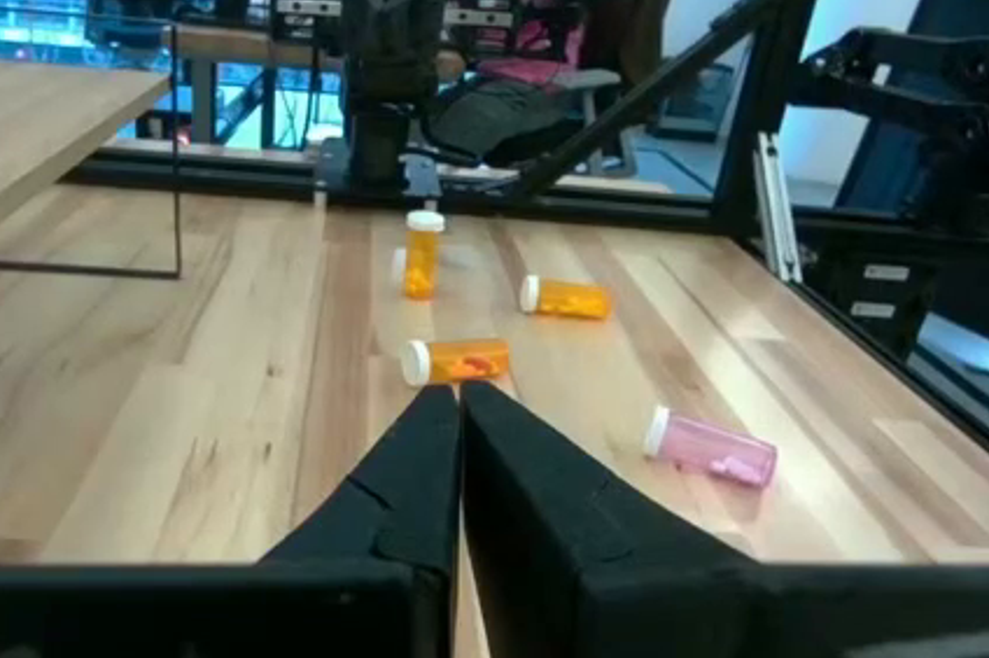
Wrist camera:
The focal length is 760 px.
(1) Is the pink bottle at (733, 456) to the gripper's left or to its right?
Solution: Pretty sure it's right.
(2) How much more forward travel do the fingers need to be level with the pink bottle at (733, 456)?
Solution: 24.7 cm from the fingertips.
